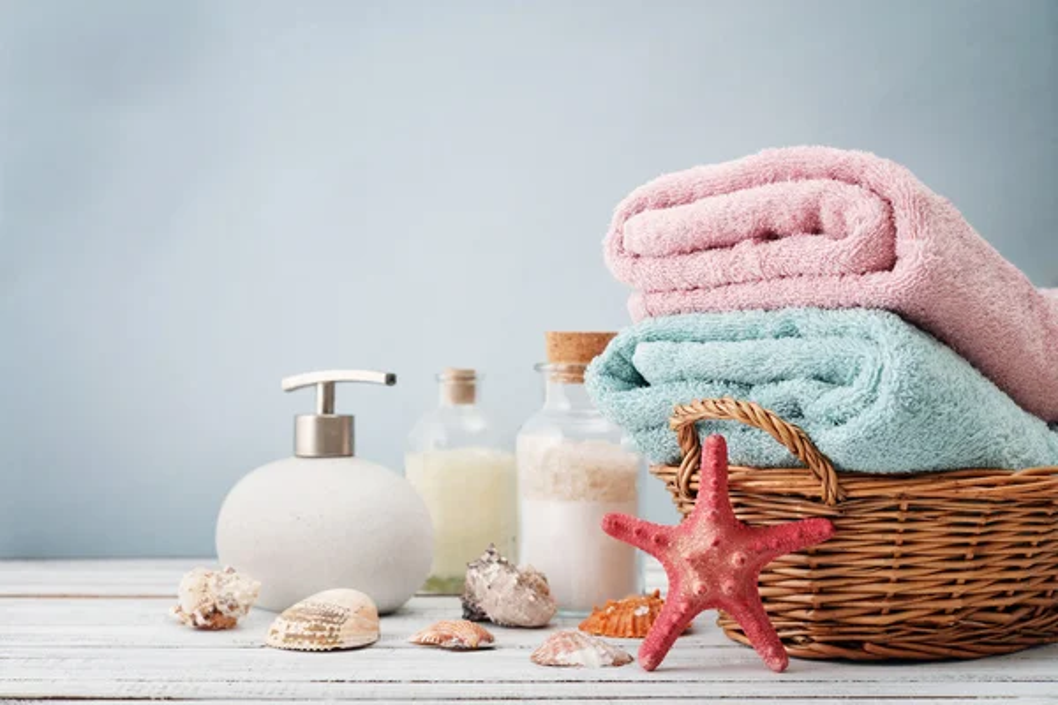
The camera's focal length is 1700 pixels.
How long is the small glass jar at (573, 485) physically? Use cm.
16.9
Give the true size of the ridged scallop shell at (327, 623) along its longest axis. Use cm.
6.0
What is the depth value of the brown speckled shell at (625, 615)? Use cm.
96.6
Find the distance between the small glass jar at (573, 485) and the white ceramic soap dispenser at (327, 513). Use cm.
14.9
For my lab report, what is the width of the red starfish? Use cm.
12.1
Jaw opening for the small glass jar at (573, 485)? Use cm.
7.1
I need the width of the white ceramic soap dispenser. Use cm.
12.3
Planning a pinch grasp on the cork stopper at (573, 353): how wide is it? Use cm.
4.6
